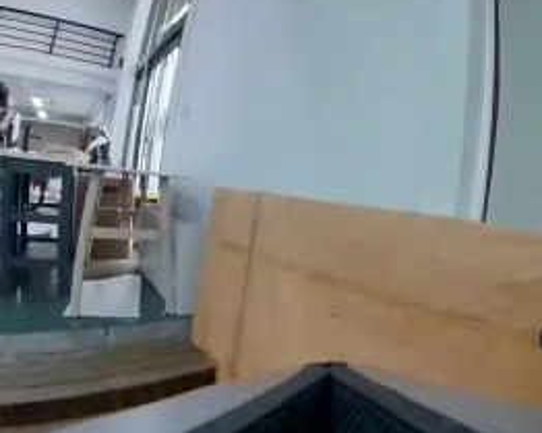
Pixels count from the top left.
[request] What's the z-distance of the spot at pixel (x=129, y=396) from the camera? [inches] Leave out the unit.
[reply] 44.4
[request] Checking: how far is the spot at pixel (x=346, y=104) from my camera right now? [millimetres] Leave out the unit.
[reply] 1004
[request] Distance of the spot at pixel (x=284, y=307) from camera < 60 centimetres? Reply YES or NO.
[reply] NO
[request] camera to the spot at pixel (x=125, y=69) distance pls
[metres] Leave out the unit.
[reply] 5.248
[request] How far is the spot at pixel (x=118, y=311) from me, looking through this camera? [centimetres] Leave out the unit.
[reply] 157.5
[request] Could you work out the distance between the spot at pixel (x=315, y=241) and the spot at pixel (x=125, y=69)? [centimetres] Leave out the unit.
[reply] 578.1
